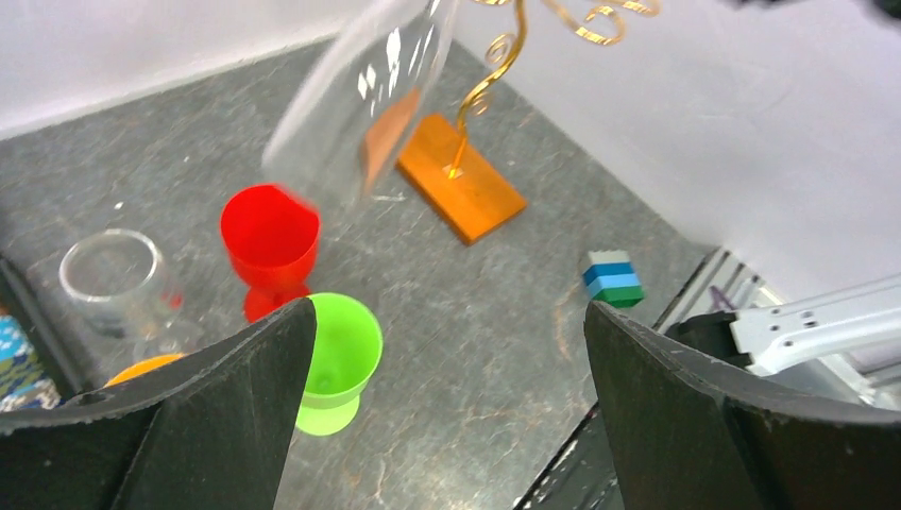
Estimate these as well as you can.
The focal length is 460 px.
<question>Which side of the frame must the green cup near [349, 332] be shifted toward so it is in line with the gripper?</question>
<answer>right</answer>
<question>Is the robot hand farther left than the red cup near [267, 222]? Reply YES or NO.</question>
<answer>NO</answer>
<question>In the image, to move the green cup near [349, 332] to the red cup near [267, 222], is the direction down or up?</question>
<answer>up</answer>
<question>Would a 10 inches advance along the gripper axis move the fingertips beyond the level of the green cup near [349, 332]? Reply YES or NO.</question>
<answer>YES</answer>
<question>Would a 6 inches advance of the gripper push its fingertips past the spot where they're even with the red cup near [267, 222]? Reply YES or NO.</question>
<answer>NO</answer>
